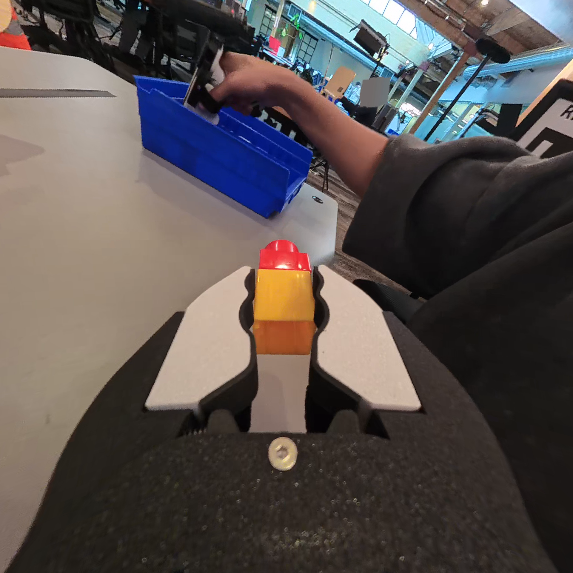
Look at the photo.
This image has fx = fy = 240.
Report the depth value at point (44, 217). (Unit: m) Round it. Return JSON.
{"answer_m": 0.26}

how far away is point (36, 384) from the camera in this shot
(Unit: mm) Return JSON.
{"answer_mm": 165}

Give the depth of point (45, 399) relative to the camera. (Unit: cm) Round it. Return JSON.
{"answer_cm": 16}

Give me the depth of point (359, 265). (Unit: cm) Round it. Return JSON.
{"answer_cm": 204}

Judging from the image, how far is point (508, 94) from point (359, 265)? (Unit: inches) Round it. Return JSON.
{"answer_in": 213}

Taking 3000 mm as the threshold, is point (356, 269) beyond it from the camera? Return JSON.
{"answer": false}

